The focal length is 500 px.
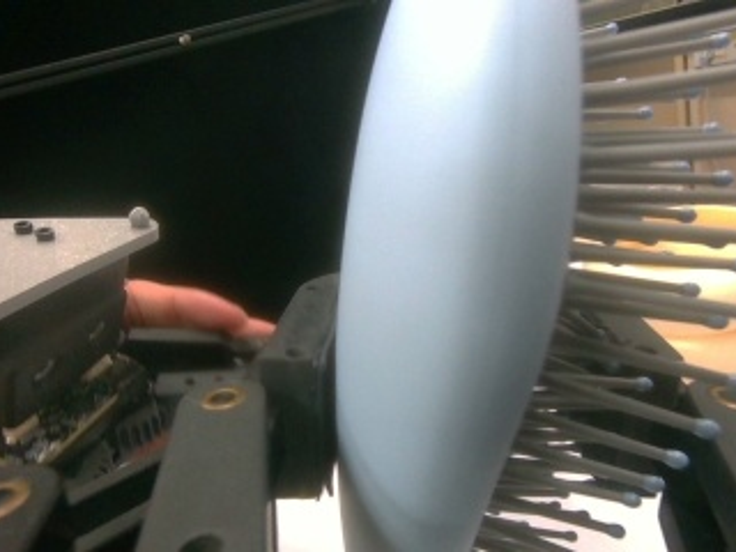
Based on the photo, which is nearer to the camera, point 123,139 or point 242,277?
point 123,139

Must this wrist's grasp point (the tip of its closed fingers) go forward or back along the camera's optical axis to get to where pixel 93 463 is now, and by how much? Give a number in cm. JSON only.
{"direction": "forward", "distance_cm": 3.5}

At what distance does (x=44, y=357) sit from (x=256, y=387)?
0.098m

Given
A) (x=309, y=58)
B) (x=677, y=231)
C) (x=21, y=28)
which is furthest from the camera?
(x=309, y=58)

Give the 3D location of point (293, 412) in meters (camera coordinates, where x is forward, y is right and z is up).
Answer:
(0.077, -0.011, -0.021)

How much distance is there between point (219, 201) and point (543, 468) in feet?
4.275

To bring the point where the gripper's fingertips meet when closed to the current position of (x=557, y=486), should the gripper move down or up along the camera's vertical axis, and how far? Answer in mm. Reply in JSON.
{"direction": "down", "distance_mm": 27}

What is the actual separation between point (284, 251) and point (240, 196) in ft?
0.627

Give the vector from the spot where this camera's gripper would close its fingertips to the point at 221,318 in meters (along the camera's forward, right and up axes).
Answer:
(0.077, -0.070, -0.009)

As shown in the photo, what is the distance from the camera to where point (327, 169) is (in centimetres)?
142.7

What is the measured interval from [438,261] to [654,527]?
24.3cm

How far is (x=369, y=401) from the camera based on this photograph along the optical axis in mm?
64

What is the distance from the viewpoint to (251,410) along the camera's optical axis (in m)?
0.073

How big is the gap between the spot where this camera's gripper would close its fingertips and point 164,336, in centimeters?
11.2

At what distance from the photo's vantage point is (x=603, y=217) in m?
0.068

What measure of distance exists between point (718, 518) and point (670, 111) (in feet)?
5.645

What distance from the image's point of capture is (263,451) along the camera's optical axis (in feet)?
0.212

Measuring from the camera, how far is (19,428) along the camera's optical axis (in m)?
0.140

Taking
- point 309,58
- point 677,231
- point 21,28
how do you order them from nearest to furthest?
1. point 677,231
2. point 21,28
3. point 309,58

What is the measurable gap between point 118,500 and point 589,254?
0.071m

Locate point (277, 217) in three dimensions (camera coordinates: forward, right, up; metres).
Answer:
(1.380, -0.244, 0.160)

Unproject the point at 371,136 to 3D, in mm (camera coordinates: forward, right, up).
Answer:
(61, 1, 17)

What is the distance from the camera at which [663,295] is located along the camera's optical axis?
0.065 meters

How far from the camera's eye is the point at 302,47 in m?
1.328

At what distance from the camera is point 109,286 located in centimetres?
15.7

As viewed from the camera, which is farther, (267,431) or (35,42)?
(35,42)

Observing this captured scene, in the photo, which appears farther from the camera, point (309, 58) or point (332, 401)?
point (309, 58)
